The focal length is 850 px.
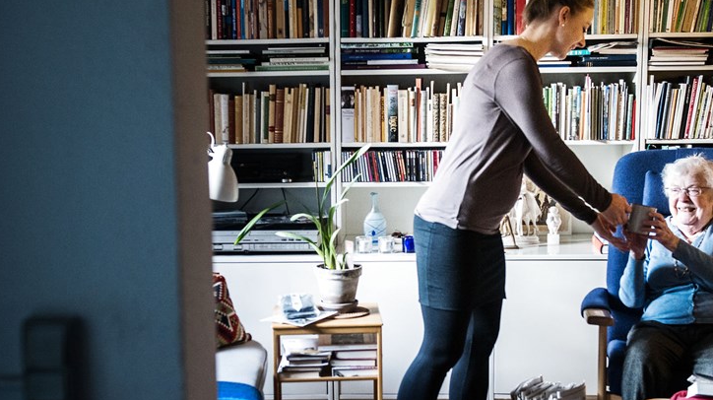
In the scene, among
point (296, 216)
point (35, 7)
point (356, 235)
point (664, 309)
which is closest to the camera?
point (35, 7)

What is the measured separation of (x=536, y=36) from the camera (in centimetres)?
248

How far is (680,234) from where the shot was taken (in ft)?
9.10

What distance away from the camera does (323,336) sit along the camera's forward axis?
10.8ft

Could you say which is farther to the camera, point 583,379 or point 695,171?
point 583,379

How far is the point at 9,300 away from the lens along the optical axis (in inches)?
45.2

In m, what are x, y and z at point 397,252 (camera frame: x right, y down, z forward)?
(0.17, 0.22, 3.56)

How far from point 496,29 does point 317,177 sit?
0.99m

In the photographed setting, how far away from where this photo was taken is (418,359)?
2.58 meters

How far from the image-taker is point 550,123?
2361mm

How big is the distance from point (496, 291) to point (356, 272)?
2.09 feet

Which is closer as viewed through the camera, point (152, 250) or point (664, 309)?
point (152, 250)

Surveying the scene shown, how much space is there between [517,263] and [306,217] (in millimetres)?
903

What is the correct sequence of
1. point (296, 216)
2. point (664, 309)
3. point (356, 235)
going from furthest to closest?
1. point (356, 235)
2. point (296, 216)
3. point (664, 309)

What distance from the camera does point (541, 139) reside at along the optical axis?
7.59ft

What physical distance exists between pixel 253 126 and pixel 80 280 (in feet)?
8.55

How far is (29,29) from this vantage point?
1122 millimetres

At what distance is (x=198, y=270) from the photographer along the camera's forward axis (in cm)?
122

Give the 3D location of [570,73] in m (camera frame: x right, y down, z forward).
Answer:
(0.96, -0.57, 3.74)

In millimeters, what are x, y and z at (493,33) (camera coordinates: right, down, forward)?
(577, -697, 3536)

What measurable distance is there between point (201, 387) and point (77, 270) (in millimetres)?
239

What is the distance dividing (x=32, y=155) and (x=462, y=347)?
167 cm

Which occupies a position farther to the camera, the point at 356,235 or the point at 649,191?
the point at 356,235
